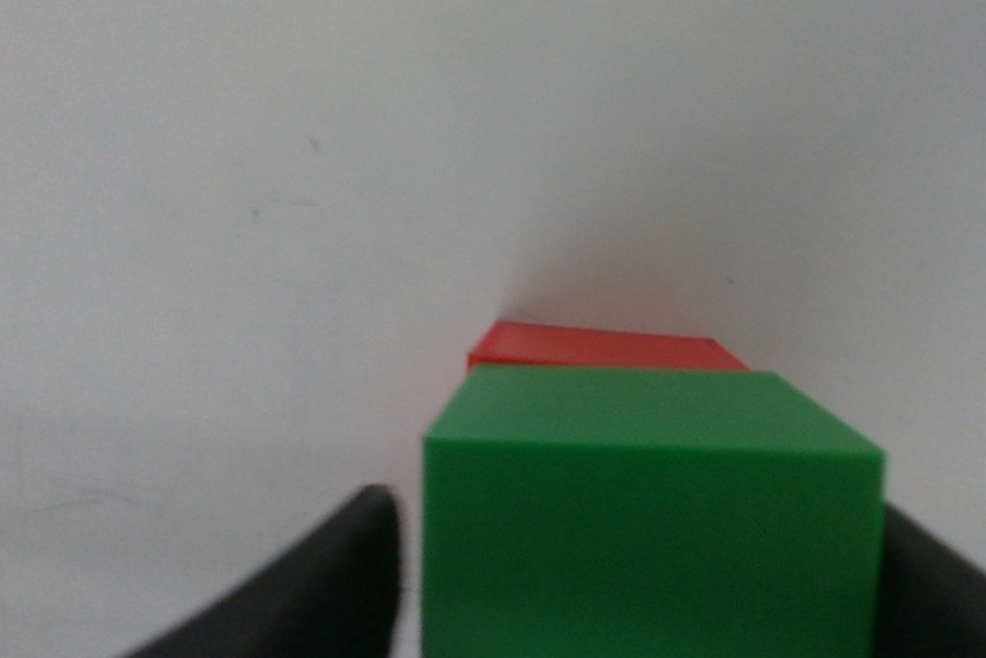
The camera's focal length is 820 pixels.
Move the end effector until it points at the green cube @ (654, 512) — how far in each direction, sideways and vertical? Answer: right by 0.4 cm, up by 2.3 cm
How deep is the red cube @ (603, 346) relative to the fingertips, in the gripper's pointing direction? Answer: approximately 5.9 cm
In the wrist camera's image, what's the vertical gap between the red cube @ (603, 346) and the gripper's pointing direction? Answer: up by 1.0 cm
